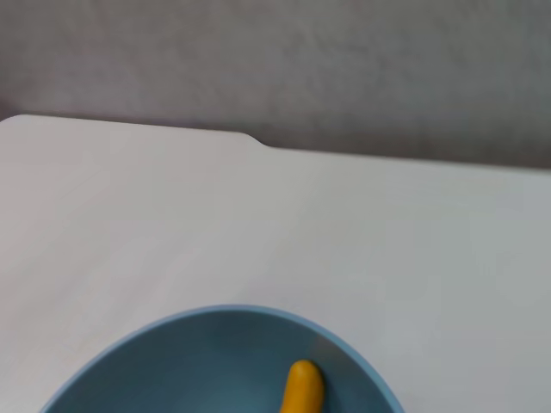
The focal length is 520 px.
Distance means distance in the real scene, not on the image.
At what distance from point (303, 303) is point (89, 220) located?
0.26 metres

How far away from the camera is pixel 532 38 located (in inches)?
16.37

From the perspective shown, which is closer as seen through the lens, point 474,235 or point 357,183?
point 474,235

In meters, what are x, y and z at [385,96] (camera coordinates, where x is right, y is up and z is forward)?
(0.100, 0.107, 0.503)

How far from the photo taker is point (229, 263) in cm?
42.5

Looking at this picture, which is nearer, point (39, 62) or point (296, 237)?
point (296, 237)

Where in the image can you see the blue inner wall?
[199,362]

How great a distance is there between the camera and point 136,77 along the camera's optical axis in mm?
634

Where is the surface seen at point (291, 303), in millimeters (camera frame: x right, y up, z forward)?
(7, -69, 377)

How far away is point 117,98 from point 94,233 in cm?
24.2

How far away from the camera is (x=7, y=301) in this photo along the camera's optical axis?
442 millimetres

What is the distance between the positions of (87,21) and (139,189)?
0.22 metres

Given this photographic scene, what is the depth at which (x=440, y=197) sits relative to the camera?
44.0cm

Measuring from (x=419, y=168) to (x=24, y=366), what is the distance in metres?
0.36

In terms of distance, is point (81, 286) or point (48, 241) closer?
point (81, 286)

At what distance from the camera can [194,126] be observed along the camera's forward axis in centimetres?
64.7

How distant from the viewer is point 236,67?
1.836ft

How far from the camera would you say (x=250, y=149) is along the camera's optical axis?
0.57m
